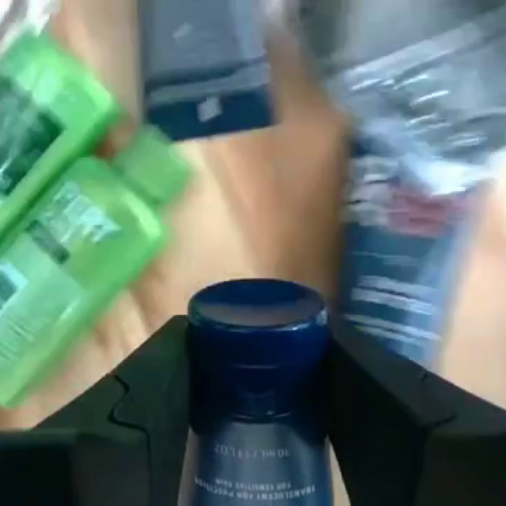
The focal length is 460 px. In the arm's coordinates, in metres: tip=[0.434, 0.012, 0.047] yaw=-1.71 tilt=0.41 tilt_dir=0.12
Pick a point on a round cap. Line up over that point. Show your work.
Round cap: at (256, 312)
Going straight down, the gripper lands at: (259, 331)
Offset right in the image: about 0.000 m
Offset up in the image: about 0.007 m
Image right, in the arm's axes = (cos(yaw), sin(yaw)) = (cos(-1.71), sin(-1.71)) = (-0.139, -0.990)
Image up, in the arm's axes = (-sin(yaw), cos(yaw)) = (0.990, -0.139)
Move = offset right * image right + offset up * image up = 0.000 * (-0.139, -0.990) + 0.007 * (0.990, -0.139) = (0.007, -0.001) m
Goal = tip + move = (0.434, 0.012) + (0.007, -0.001) = (0.441, 0.011) m
Length of the move = sqrt(0.007^2 + (-0.001)^2) = 0.007 m
Lined up already (within 0.02 m)? 0.007 < 0.02, so yes
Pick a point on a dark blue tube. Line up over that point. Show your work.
Dark blue tube: at (256, 409)
Going straight down, the gripper lands at: (259, 331)
Offset right in the image: about 0.000 m
Offset up in the image: about -0.011 m
Image right, in the arm's axes = (cos(yaw), sin(yaw)) = (cos(-1.71), sin(-1.71)) = (-0.139, -0.990)
Image up, in the arm's axes = (-sin(yaw), cos(yaw)) = (0.990, -0.139)
Move = offset right * image right + offset up * image up = 0.000 * (-0.139, -0.990) + (-0.011) * (0.990, -0.139) = (-0.011, 0.002) m
Goal = tip + move = (0.434, 0.012) + (-0.011, 0.002) = (0.423, 0.014) m
Length of the move = sqrt((-0.011)^2 + 0.002^2) = 0.011 m
Lined up already (within 0.02 m)? 0.011 < 0.02, so yes
